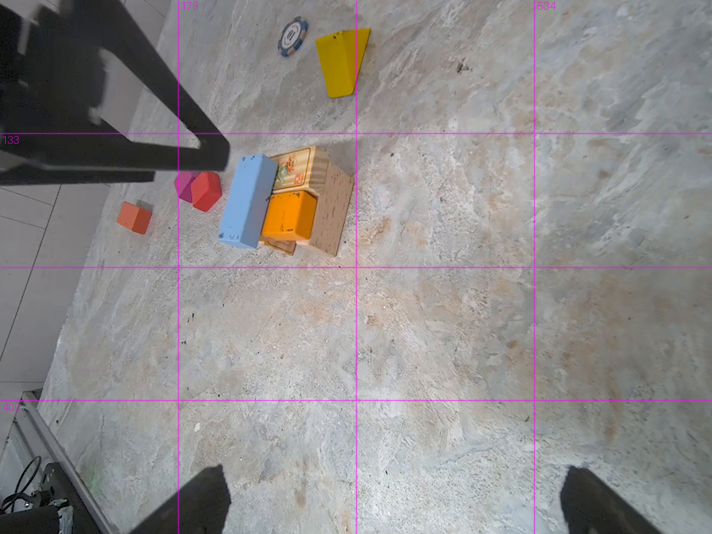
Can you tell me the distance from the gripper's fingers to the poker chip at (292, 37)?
16.1 in in a straight line.
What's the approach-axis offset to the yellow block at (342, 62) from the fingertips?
10.6 in more.
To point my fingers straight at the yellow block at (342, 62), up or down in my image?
Direction: up.
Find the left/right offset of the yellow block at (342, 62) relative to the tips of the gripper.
Looks like 1.5 in left.
